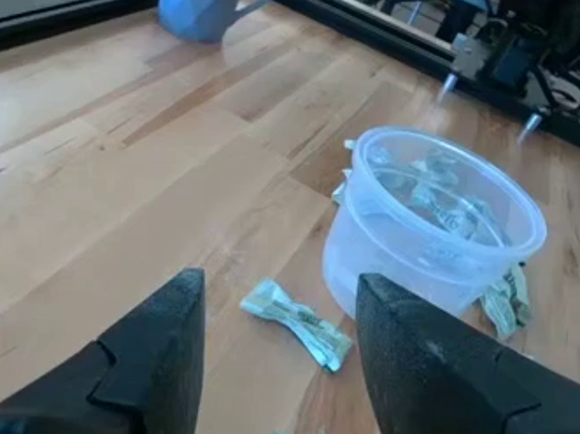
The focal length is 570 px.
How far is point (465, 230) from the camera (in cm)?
34.5
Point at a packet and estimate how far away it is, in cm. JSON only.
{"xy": [298, 322], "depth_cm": 30.5}
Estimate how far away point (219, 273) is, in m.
0.320
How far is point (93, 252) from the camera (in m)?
0.304
